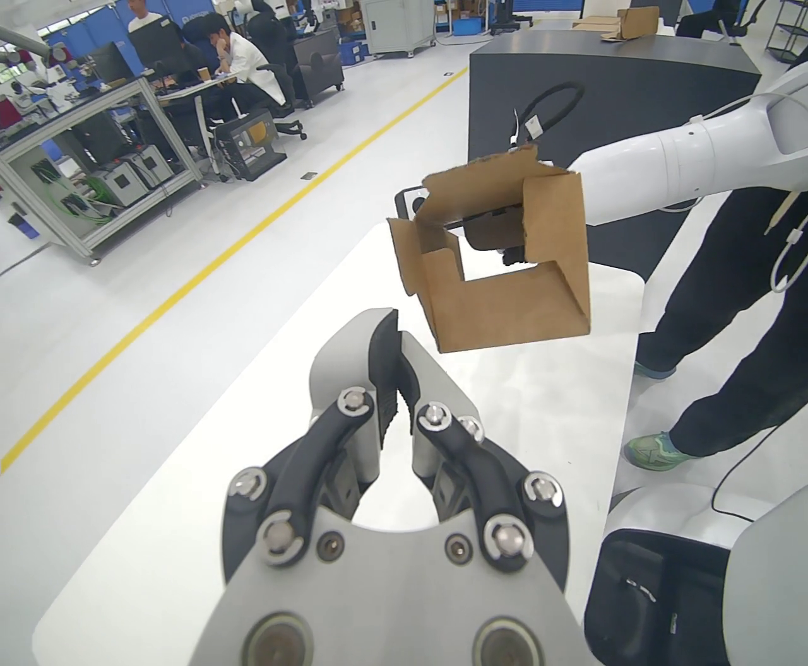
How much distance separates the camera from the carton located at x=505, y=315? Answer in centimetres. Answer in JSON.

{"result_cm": 16.1}

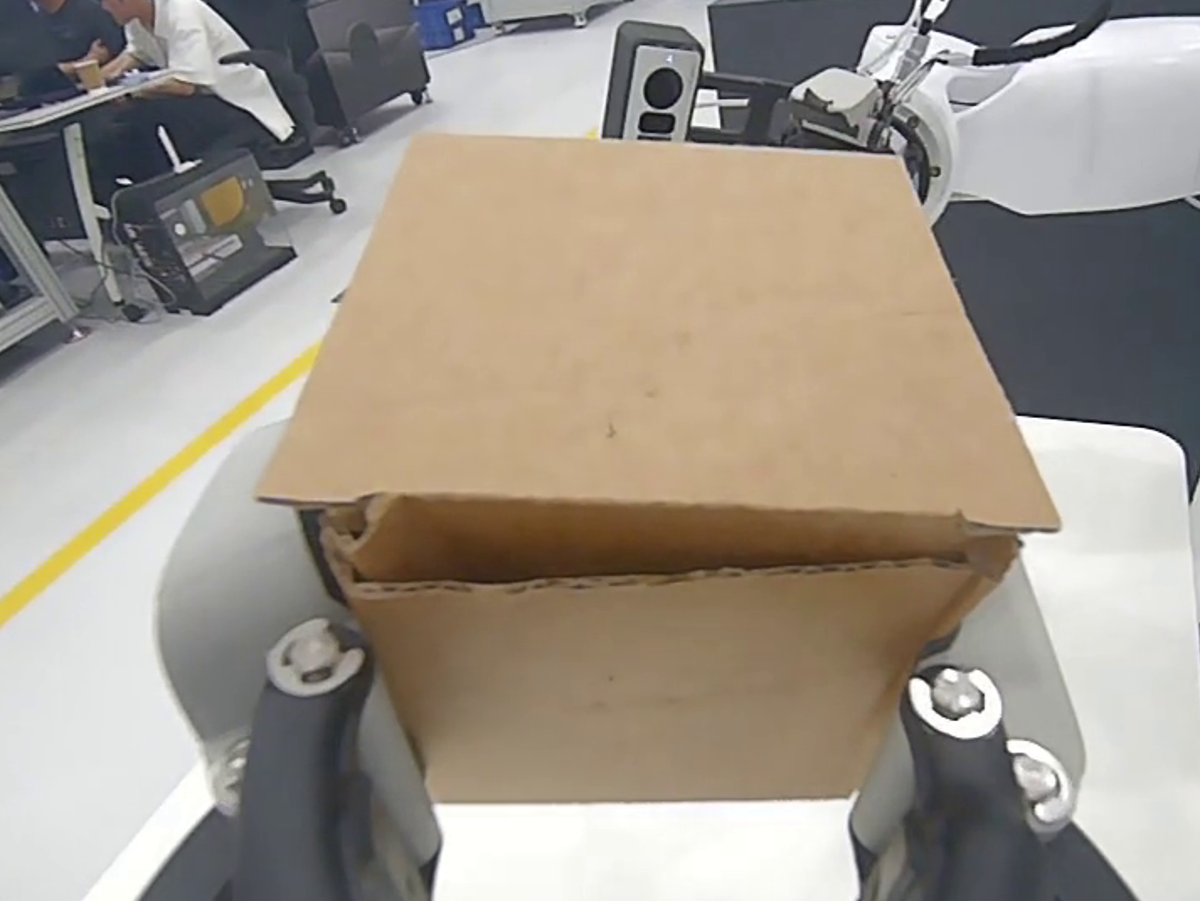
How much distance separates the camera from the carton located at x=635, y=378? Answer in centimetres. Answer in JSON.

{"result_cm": 9.5}

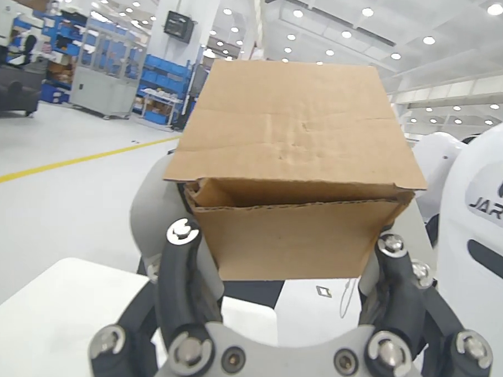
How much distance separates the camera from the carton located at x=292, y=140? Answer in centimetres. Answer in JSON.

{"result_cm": 9.2}

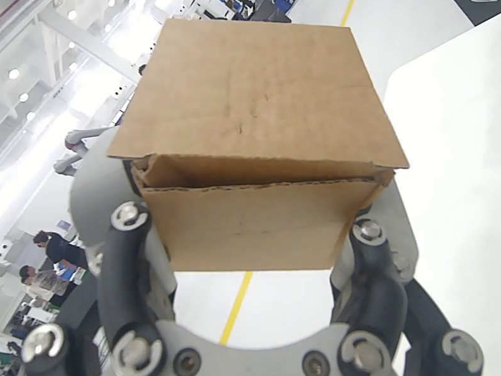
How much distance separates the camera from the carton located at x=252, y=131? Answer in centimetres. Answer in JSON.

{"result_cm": 8.5}

